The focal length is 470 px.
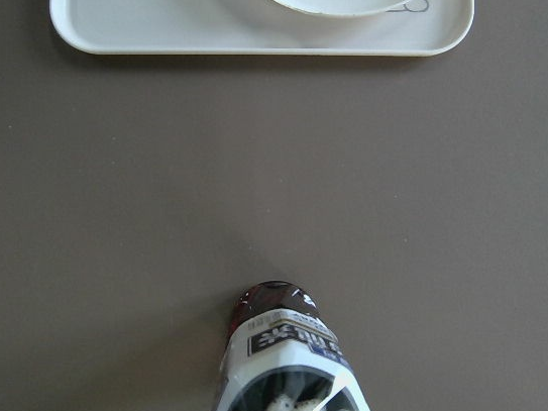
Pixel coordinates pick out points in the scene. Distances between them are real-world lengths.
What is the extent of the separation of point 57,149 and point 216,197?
123 mm

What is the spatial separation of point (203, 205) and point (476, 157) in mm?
206

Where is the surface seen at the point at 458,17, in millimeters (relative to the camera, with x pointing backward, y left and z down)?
(-346, -137, -139)

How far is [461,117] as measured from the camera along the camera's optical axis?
34.9 cm

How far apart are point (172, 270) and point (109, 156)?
9.6cm

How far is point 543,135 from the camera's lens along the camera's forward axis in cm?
35.1

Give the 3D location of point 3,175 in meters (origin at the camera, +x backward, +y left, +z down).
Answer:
(-0.340, 0.199, -0.022)

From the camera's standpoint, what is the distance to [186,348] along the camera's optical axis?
1.122ft

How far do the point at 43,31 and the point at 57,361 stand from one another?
9.56 inches

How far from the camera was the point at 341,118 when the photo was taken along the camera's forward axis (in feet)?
1.137

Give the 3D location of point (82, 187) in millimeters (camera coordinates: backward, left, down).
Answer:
(-341, 141, -13)

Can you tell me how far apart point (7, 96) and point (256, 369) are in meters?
0.289

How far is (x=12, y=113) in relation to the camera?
13.39 inches

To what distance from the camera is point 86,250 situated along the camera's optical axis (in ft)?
1.118

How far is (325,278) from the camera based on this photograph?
1.133 ft

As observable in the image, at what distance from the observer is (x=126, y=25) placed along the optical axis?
34.2 cm

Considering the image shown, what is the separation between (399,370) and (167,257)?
0.190 metres

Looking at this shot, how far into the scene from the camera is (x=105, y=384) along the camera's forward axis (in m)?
0.340
